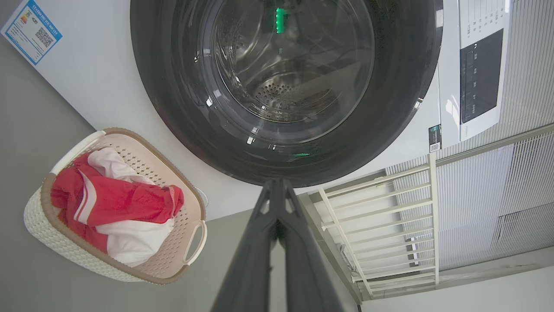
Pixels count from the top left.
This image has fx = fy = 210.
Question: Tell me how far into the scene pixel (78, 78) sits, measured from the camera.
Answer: roughly 39.9 centimetres

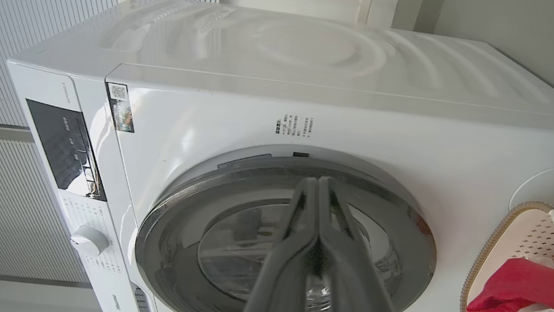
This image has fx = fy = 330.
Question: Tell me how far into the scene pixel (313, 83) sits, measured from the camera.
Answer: roughly 43.1 centimetres

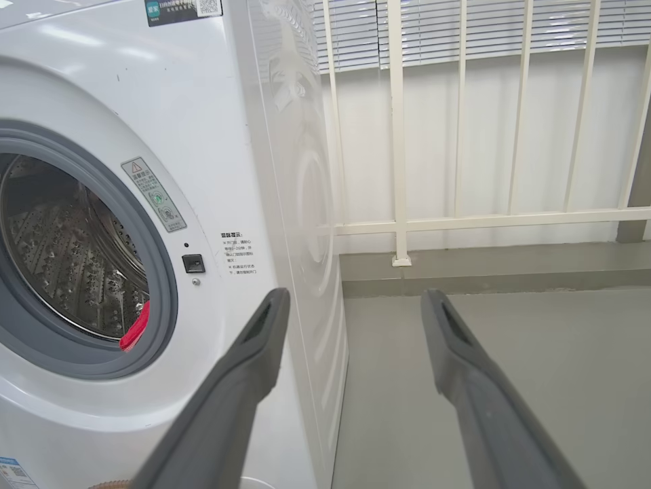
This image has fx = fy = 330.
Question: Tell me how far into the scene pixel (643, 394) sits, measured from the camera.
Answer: roughly 62.0 centimetres

